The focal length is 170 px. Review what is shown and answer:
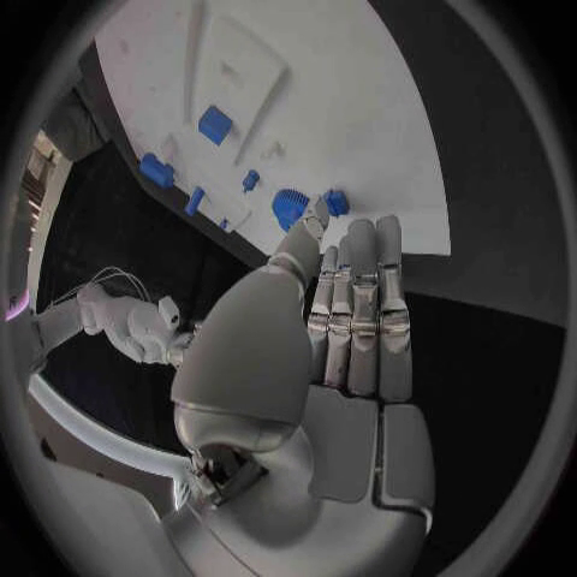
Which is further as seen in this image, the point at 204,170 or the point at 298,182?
the point at 204,170

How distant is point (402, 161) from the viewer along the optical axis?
0.08 m

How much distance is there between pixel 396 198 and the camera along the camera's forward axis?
10.3 centimetres

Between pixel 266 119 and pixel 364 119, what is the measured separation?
2.80 inches

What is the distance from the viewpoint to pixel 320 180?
12.8 cm

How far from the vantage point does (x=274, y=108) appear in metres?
0.09

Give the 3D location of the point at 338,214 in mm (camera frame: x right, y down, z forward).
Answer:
(42, -55, 138)

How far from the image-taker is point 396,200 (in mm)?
104

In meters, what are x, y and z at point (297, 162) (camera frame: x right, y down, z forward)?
(0.005, -0.086, 0.122)

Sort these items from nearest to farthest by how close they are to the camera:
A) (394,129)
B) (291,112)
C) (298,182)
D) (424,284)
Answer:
(394,129) < (291,112) < (298,182) < (424,284)

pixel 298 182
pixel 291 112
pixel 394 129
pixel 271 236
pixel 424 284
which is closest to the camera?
pixel 394 129

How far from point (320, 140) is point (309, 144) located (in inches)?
0.40

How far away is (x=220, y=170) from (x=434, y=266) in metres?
0.27

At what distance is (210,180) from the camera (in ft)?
0.64

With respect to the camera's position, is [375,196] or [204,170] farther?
[204,170]

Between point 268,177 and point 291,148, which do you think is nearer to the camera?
point 291,148

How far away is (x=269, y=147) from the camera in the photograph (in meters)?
0.11

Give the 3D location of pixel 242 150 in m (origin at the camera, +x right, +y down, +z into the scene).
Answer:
(-0.049, -0.109, 0.133)

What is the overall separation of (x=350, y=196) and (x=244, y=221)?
0.21m

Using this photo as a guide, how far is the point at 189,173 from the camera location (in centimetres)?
20.8

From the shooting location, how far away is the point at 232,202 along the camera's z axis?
0.22m

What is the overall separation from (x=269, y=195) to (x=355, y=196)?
103mm

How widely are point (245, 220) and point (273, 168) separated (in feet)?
0.49
